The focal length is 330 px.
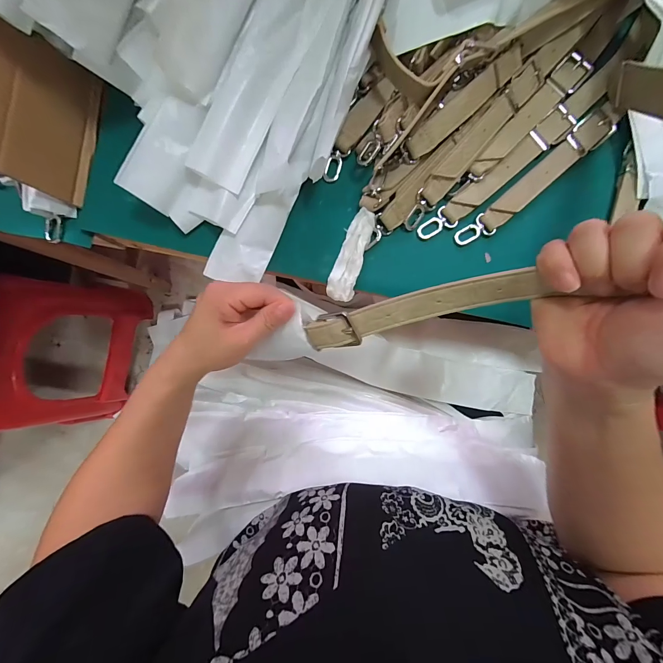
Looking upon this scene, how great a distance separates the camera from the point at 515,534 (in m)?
0.234

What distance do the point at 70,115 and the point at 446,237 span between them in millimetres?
403

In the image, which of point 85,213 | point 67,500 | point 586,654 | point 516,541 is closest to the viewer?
point 586,654

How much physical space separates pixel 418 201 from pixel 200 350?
10.44 inches

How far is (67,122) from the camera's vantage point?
0.324m

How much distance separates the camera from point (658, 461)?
210 mm

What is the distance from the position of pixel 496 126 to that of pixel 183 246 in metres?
0.356

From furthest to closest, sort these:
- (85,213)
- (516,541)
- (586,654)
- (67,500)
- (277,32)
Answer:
(85,213) > (277,32) > (67,500) > (516,541) > (586,654)

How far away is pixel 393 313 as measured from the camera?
0.252 m

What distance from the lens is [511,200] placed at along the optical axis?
0.353m

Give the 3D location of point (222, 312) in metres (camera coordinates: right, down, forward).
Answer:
(-0.087, -0.015, 0.263)

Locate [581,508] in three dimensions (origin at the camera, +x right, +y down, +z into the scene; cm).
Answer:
(18.8, 13.3, 24.6)

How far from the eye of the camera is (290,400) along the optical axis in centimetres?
43.4

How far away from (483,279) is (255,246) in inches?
8.68

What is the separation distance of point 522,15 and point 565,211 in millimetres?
207

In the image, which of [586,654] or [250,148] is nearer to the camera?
[586,654]

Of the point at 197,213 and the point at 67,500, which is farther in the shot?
the point at 197,213

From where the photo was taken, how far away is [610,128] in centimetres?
35.9

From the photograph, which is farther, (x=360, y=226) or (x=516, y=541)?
(x=360, y=226)

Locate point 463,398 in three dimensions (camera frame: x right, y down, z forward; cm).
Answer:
(18.1, 9.1, 44.8)

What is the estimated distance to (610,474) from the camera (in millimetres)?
216

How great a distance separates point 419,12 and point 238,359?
0.385 m

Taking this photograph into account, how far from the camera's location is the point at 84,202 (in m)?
0.346
